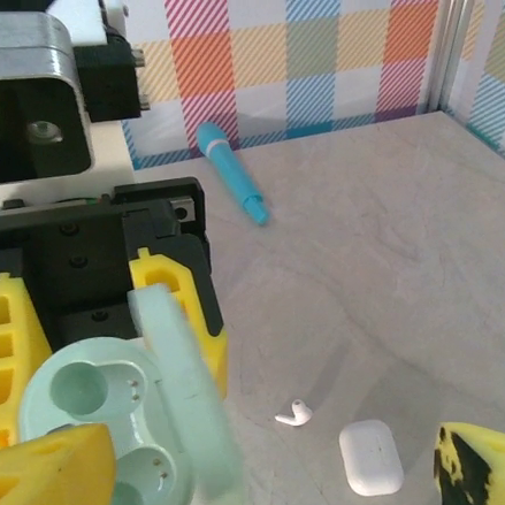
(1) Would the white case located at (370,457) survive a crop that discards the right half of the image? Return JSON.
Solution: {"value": "no"}
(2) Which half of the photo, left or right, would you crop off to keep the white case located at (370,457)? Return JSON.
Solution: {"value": "left"}
